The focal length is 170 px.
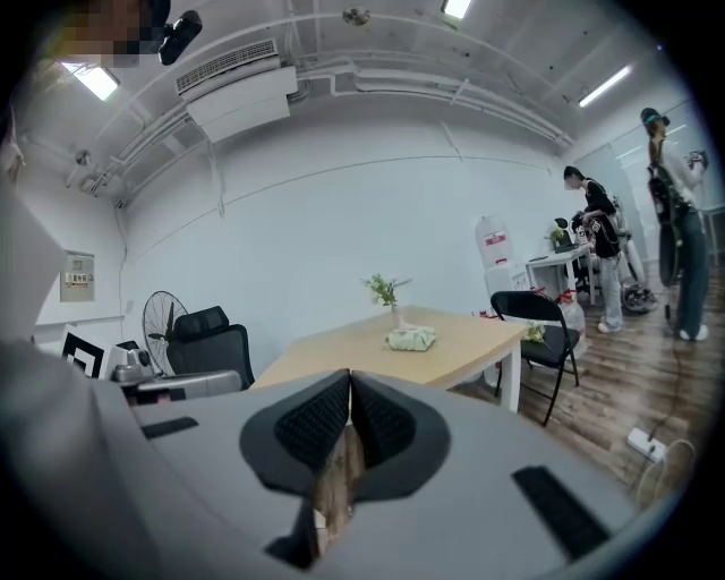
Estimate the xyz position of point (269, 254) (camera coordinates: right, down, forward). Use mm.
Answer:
(-728, -285, 1298)

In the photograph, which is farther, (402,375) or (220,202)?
(220,202)

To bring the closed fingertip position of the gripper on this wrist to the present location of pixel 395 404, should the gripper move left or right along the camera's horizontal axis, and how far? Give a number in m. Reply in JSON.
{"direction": "right", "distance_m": 0.024}

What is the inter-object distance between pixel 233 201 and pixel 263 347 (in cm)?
134.2

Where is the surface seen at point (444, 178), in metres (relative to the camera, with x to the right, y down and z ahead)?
(0.888, -1.134, 1.463)

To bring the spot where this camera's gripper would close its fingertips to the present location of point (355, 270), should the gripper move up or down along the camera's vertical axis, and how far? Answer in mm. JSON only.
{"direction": "up", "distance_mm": 204}

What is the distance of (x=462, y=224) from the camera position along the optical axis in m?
1.466

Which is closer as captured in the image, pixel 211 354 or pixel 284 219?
pixel 211 354

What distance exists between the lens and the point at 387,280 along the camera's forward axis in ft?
2.425

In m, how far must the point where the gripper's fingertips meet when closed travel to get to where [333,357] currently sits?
0.662

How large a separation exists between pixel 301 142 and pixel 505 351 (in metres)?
2.129

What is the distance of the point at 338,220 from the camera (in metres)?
1.356

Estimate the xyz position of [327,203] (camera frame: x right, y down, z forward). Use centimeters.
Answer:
(-25.3, -72.8, 135.1)

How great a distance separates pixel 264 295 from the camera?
4.227 feet

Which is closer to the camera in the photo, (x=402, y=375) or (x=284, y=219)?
(x=402, y=375)

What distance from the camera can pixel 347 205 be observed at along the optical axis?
136.6cm

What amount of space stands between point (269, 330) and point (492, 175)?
115.37 inches

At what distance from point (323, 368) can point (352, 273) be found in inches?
33.90

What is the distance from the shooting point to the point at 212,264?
124.5 cm

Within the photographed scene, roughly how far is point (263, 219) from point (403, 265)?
1262 mm

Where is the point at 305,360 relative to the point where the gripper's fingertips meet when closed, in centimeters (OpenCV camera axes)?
(-24.2, 28.8, 65.1)

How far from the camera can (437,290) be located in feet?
4.673

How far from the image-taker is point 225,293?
1256 mm

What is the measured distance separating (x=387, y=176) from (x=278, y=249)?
3.889 ft

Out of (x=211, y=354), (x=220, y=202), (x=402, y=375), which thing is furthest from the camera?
(x=220, y=202)

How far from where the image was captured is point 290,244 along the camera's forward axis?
131.6 cm

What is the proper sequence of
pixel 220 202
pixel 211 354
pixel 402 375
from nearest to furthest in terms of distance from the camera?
1. pixel 402 375
2. pixel 211 354
3. pixel 220 202
